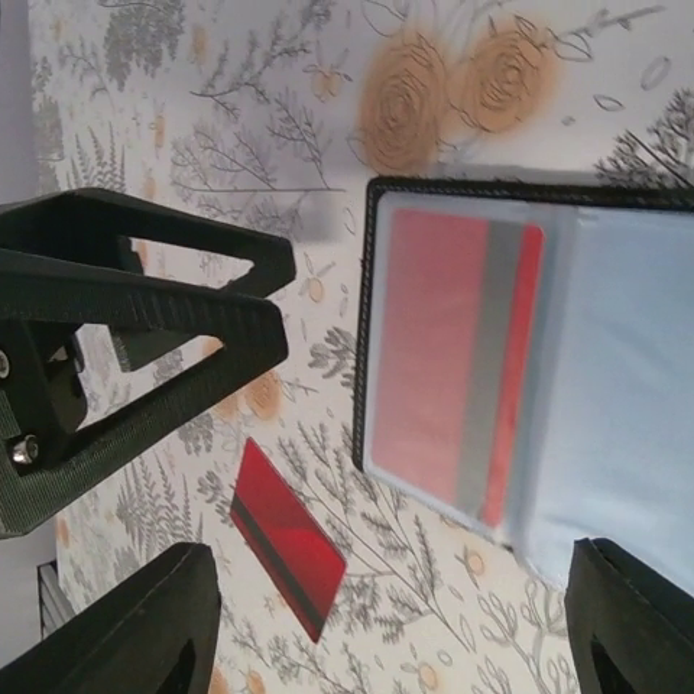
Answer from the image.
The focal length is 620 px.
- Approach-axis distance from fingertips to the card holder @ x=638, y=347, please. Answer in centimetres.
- 5.6 cm.
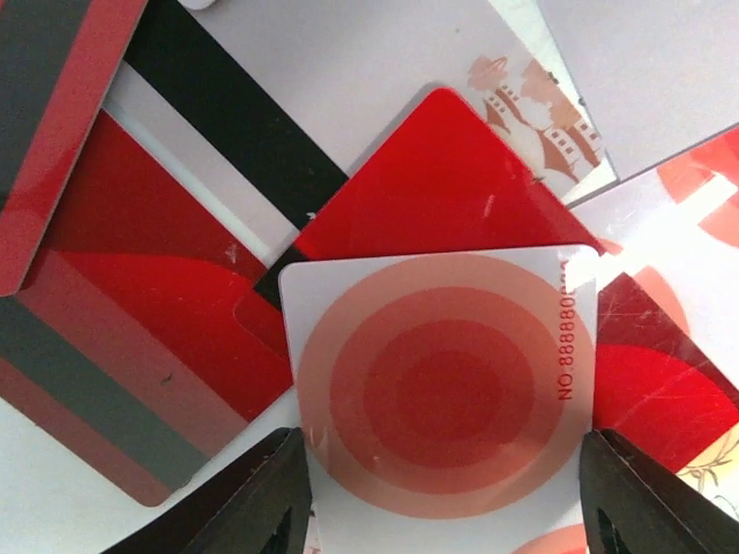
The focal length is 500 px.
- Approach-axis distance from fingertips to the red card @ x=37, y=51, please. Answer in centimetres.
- 1.2 cm.
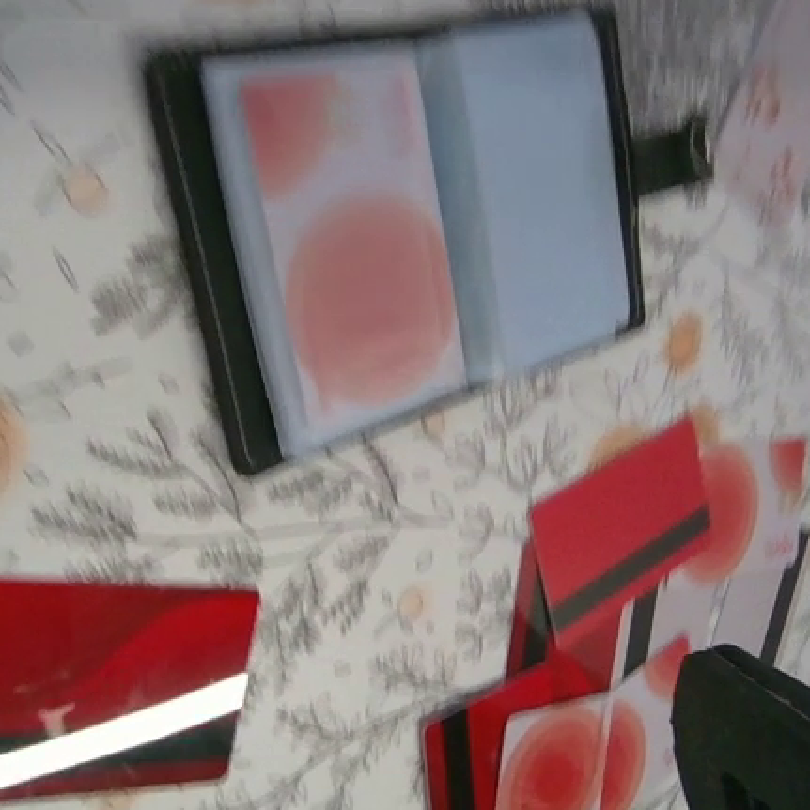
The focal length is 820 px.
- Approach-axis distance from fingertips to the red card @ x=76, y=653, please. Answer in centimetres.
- 7.7 cm.
